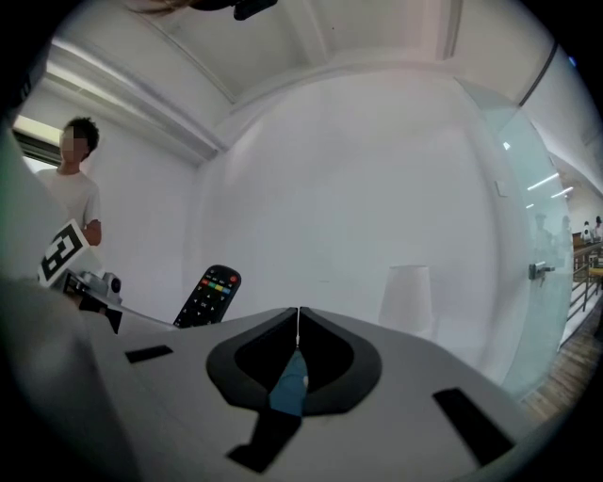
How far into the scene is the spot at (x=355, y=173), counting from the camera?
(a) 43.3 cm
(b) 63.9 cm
b
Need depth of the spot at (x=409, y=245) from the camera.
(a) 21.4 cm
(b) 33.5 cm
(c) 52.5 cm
c
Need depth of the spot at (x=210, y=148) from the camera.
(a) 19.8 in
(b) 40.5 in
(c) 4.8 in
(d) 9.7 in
b
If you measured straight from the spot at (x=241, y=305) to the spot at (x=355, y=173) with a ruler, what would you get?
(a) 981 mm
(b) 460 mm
a
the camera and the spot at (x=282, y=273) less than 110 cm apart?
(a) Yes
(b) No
a
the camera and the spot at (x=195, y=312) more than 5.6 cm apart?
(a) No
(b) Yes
b
